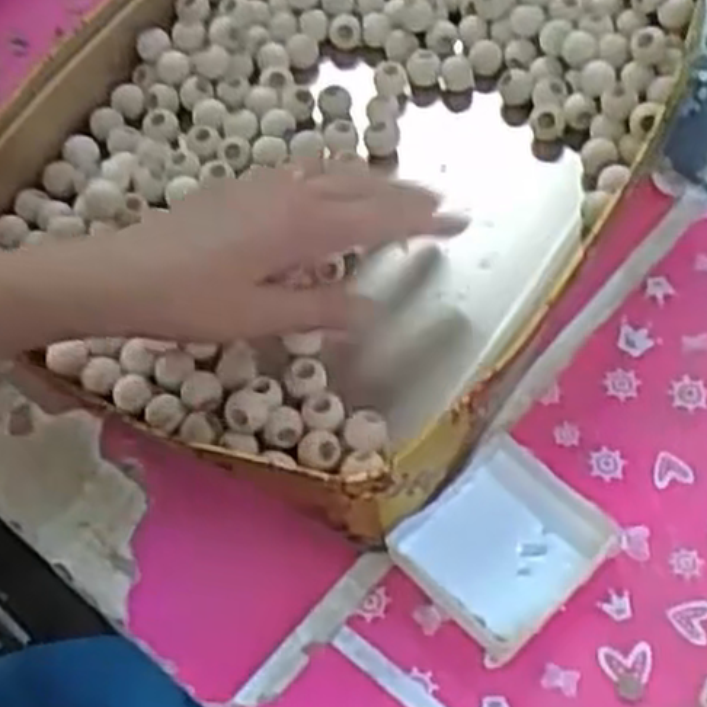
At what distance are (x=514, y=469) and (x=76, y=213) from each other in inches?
10.26

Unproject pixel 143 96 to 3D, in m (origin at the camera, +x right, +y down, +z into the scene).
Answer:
(-0.118, -0.144, 0.647)

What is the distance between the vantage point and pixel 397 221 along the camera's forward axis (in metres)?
0.518

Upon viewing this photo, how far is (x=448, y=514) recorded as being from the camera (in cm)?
51.4

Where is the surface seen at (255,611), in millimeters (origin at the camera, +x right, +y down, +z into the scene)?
(-42, 111, 499)

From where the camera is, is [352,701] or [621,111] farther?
[621,111]

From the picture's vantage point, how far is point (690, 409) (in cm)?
53.5

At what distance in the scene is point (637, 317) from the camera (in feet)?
1.851

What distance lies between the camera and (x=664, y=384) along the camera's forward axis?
54.3 cm

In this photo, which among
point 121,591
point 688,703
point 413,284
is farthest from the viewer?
point 413,284

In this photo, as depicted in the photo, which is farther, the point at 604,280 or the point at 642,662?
the point at 604,280

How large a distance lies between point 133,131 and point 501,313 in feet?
0.745

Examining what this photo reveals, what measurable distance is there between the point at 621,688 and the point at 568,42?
0.339m

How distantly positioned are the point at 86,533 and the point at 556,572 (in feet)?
0.698

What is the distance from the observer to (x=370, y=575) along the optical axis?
0.503 m

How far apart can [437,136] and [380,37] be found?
72 millimetres

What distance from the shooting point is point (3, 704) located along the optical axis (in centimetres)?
54.8

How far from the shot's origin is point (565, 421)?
0.536 metres

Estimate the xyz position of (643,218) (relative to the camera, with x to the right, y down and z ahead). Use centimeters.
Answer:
(14.8, -6.9, 58.3)

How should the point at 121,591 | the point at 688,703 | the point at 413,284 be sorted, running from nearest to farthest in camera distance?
1. the point at 688,703
2. the point at 121,591
3. the point at 413,284

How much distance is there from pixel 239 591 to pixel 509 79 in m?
0.316

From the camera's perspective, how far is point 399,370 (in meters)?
0.559

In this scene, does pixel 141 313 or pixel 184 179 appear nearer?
pixel 141 313
